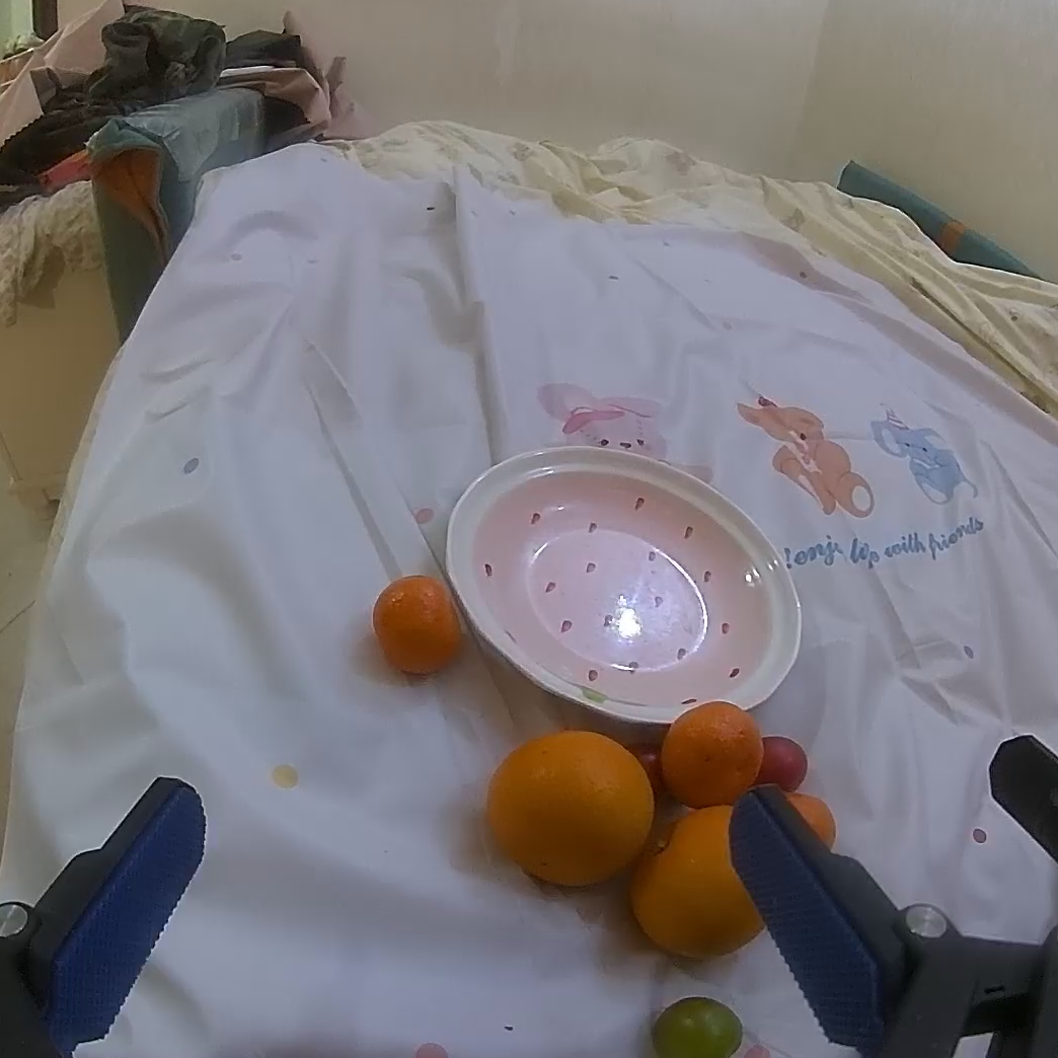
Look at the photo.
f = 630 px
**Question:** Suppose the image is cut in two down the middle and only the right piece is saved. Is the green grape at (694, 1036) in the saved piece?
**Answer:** Yes

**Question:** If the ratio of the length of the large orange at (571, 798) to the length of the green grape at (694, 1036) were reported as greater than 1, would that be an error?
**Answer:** No

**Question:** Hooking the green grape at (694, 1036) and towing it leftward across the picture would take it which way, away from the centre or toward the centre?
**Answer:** Toward the centre

